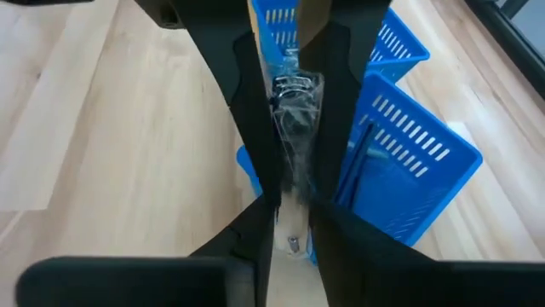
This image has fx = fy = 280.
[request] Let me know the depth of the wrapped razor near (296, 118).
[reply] about 8.0 cm
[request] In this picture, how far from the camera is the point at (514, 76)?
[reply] about 36.3 cm
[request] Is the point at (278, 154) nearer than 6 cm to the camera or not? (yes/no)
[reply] no
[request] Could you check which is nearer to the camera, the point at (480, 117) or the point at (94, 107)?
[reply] the point at (94, 107)
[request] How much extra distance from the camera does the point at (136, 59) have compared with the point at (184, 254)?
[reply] about 9.3 cm
